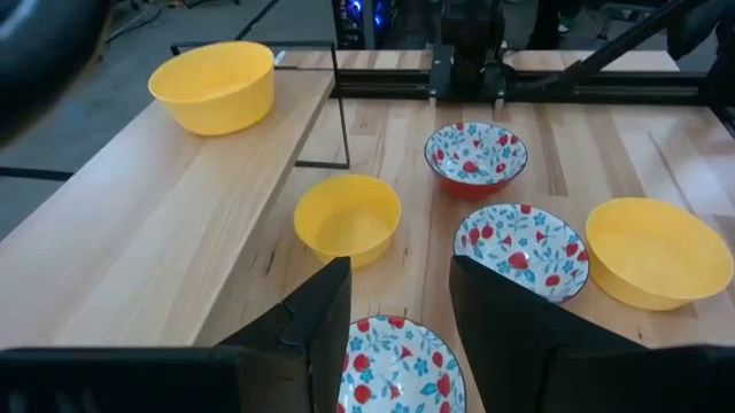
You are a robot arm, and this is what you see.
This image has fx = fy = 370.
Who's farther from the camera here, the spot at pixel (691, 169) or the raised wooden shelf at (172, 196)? The spot at pixel (691, 169) lies farther out.
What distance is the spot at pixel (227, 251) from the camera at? Close to 25.7 centimetres.
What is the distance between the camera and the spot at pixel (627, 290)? About 33.5 centimetres.
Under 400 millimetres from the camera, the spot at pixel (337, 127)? no
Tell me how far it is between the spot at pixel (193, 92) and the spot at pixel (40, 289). Straight line: 21.5 centimetres.
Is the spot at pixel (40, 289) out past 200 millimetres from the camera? yes
